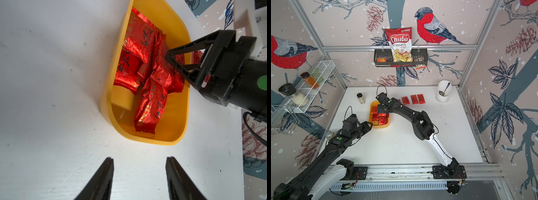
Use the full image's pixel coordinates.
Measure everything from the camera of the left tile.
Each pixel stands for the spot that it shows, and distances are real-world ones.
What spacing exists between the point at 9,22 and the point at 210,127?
1.710 feet

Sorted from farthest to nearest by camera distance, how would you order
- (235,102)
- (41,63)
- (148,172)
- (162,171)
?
1. (162,171)
2. (148,172)
3. (41,63)
4. (235,102)

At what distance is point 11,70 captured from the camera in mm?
140

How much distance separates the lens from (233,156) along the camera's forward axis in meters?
0.48

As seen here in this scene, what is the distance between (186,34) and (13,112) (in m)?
0.31

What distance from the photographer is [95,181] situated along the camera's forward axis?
7.0 cm

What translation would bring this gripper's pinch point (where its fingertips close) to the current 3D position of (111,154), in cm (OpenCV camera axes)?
(-4.3, 3.6, 9.5)

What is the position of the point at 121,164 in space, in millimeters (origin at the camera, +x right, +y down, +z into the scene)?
(-21, 104, 199)

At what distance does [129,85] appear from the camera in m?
0.20

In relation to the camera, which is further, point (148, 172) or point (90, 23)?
point (148, 172)

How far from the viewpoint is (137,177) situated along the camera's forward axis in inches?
8.37

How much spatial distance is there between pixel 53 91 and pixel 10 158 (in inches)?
3.17

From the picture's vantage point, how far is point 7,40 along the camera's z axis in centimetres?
14.0

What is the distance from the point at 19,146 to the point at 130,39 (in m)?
0.19

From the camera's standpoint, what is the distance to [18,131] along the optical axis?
0.14 meters

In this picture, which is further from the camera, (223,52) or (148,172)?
(148,172)

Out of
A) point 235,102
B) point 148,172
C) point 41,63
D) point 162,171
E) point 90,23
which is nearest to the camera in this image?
point 235,102

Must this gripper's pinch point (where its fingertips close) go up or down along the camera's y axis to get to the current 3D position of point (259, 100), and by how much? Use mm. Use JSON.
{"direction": "up", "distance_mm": 48}

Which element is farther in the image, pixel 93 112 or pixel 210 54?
pixel 93 112

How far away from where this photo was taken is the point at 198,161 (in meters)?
0.33

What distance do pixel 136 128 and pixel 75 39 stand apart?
16.7 centimetres

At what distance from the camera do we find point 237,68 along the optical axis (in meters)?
0.12

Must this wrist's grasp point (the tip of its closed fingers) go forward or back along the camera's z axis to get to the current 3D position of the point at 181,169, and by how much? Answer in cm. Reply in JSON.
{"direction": "back", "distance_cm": 2.0}

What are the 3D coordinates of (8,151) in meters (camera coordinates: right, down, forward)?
(-0.136, 0.052, 0.133)

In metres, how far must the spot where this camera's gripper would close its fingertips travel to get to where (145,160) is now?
0.15

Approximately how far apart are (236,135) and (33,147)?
0.76 meters

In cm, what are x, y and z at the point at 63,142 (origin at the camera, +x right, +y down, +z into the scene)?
(-9.4, 5.3, 15.9)
